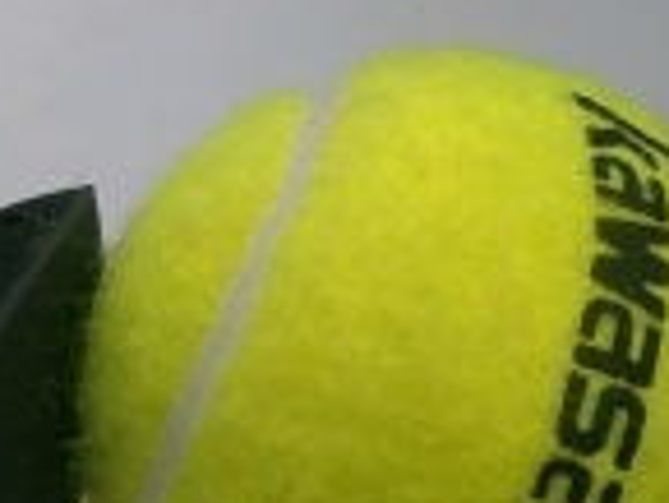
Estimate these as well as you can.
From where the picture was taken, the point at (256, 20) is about 355 mm away.
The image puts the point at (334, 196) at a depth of 80 mm.
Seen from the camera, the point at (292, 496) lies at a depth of 76 mm.
